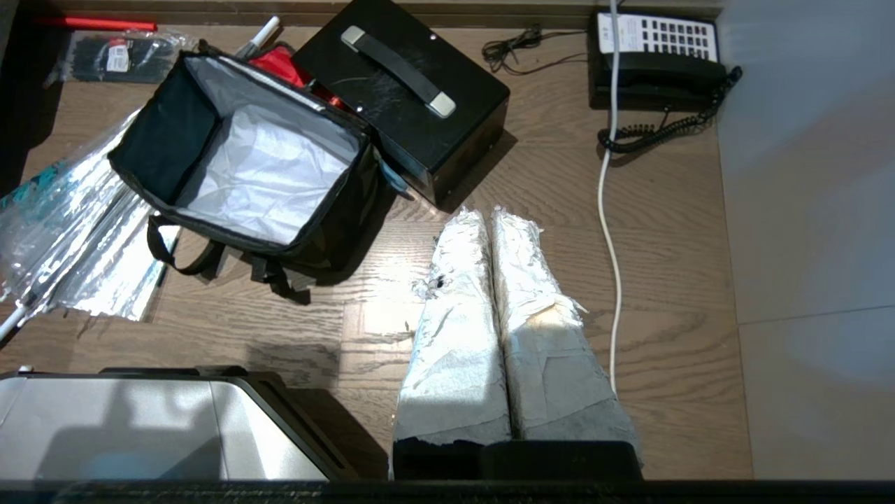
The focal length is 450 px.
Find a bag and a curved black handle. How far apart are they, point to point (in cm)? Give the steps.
Bag: at (249, 162), depth: about 75.2 cm
Curved black handle: at (359, 39), depth: about 61.7 cm
Gap in the image plane: about 25.2 cm
Depth gap = 75.2 - 61.7 = 13.5 cm
Straight-line distance = sqrt(gap in the image plane^2 + depth gap^2) = sqrt(25.2^2 + 13.5^2) = 28.6 cm
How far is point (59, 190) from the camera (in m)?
0.696
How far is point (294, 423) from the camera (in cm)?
46.4
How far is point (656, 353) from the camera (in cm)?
69.1
